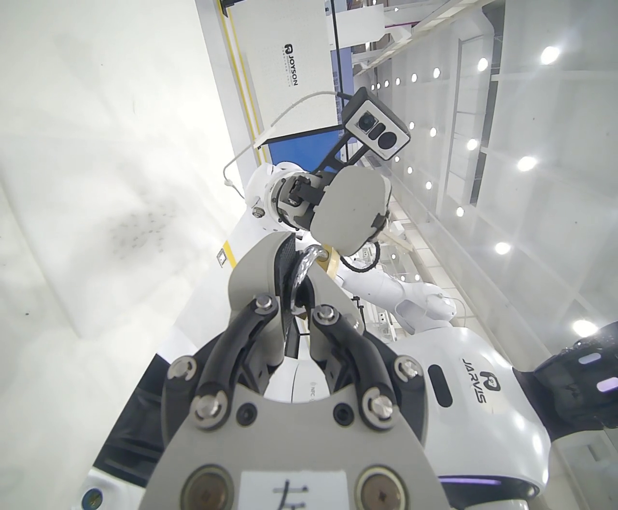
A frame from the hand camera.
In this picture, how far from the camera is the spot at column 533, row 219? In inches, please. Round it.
roughly 175in
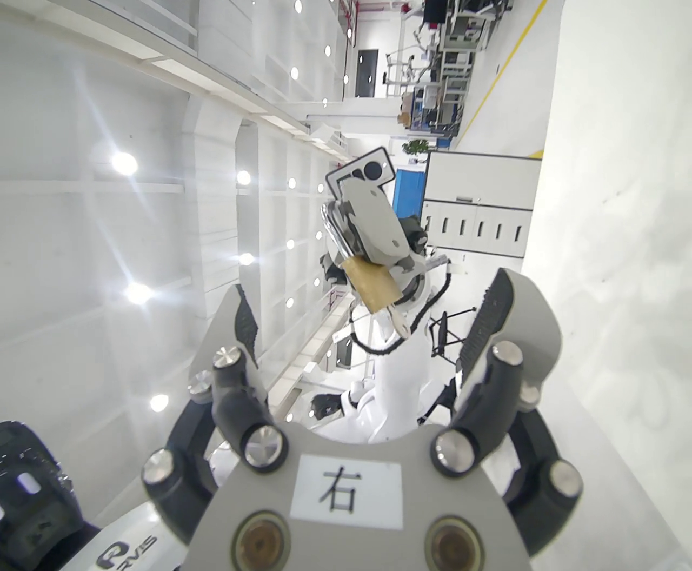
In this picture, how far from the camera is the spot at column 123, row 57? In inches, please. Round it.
roughly 107in
